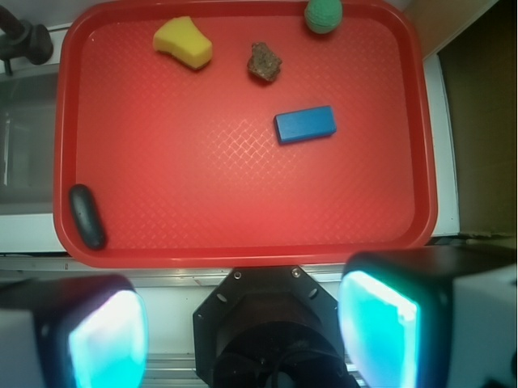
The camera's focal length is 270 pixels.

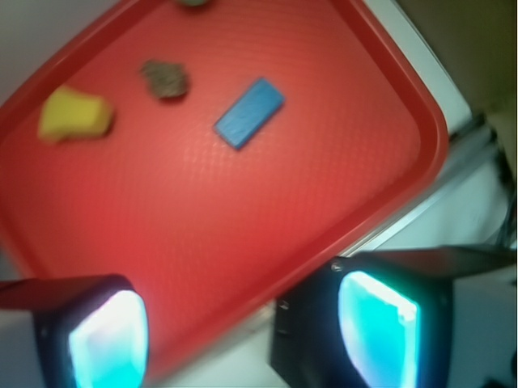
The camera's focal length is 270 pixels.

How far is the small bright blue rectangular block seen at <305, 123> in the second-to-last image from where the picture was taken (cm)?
28.2 cm
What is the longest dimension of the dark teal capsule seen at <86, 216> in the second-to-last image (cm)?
7.1 cm
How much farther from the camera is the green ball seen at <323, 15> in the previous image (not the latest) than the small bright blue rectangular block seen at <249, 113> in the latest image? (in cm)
4.2 cm
